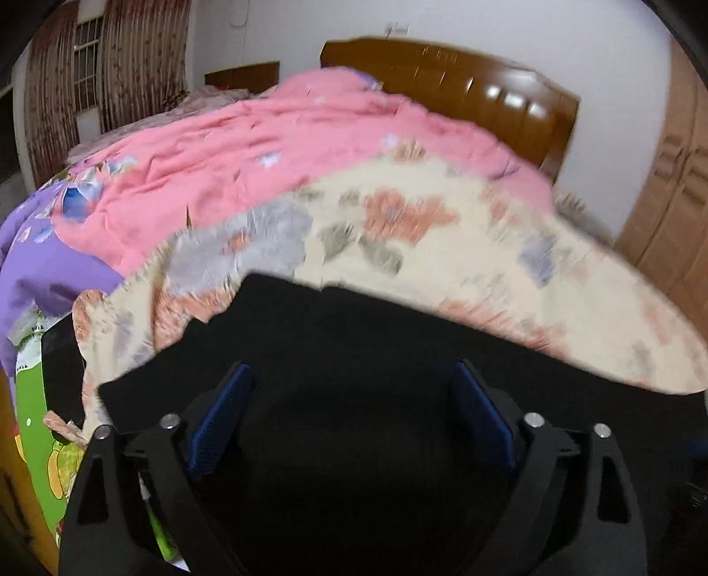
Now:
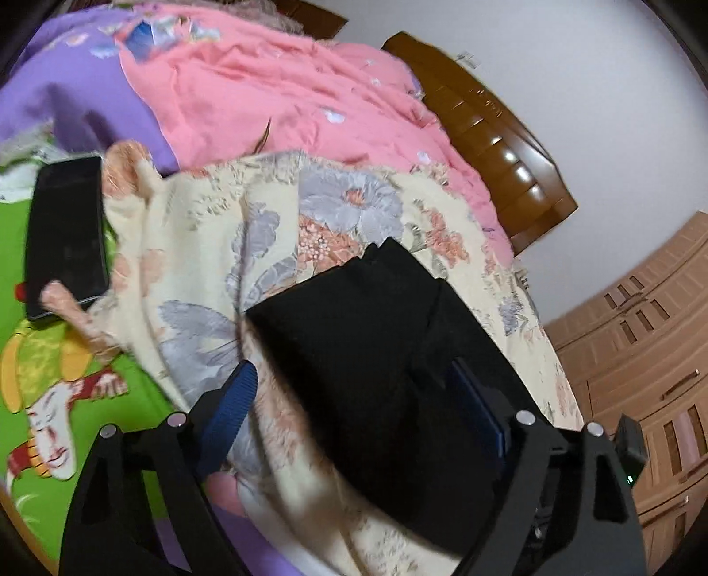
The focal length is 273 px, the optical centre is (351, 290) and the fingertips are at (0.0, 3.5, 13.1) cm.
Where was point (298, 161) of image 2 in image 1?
[172, 244]
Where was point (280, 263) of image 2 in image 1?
[135, 354]
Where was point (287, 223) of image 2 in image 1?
[139, 316]
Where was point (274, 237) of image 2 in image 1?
[130, 334]
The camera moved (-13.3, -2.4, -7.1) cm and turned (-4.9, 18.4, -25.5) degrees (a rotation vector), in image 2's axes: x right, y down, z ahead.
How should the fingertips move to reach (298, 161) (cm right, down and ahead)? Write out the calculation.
Same point in image 1: (172, 244)
Lens distortion: too large to triangulate
Depth ≈ 20.6 cm
Right of the camera ≈ -4.4 cm
Down from the camera ≈ -10.7 cm
Offset = (right, down, depth) − fingertips = (-4.4, -10.7, 20.6) − (0.0, 3.5, 13.1) = (-4.4, -14.2, 7.5) cm
Would closing now pinch that exact spot? no
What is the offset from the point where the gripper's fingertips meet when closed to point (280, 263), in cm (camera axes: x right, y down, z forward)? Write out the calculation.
Same point in image 1: (135, 354)
Lens distortion: too large to triangulate
Depth ≈ 15.0 cm
Right of the camera = (x − centre x) × depth ÷ focal length = (280 − 351) × 15.0 ÷ 273 = -3.9 cm
Down from the camera = (y − centre y) × depth ÷ focal length = (263 − 290) × 15.0 ÷ 273 = -1.5 cm
Offset = (right, down, depth) − fingertips = (-3.9, -1.5, 15.0) − (0.0, 3.5, 13.1) = (-3.9, -5.0, 1.9) cm
Would closing now pinch that exact spot? no
